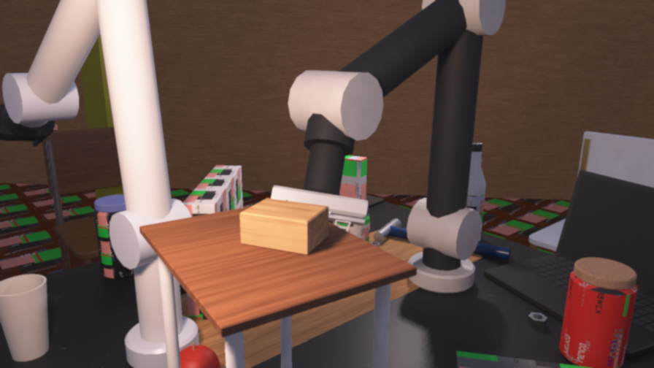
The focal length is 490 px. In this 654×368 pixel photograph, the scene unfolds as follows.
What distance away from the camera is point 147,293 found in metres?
0.667

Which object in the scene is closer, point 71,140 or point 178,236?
point 178,236

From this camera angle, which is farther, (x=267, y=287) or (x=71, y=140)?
(x=71, y=140)

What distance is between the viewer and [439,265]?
3.010 feet

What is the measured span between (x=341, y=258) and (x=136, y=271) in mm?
378

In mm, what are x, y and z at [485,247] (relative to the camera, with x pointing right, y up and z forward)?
(345, -138, 1065)

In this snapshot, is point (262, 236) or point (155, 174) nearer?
point (262, 236)

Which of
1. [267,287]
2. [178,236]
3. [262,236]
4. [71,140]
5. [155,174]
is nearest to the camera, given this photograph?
[267,287]

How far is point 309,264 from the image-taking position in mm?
397

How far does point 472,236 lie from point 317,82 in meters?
0.431

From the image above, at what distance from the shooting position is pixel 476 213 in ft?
2.978

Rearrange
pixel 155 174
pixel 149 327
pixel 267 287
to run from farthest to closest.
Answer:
pixel 149 327 > pixel 155 174 > pixel 267 287

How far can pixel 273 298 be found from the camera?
13.49 inches

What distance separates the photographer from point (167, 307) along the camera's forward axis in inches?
19.18

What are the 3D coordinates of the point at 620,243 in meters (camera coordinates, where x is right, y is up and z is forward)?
(0.562, -0.114, 0.936)

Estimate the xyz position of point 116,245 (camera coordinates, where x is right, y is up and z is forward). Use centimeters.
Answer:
(-28.5, -8.3, 66.0)

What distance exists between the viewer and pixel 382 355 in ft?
1.374

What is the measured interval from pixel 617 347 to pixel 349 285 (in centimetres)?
51.1

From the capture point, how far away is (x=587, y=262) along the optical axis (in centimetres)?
69.8

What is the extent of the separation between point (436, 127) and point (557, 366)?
16.74 inches

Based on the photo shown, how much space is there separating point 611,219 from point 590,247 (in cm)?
7.3

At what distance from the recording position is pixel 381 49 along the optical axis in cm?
73.8

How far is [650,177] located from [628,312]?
62.59 inches
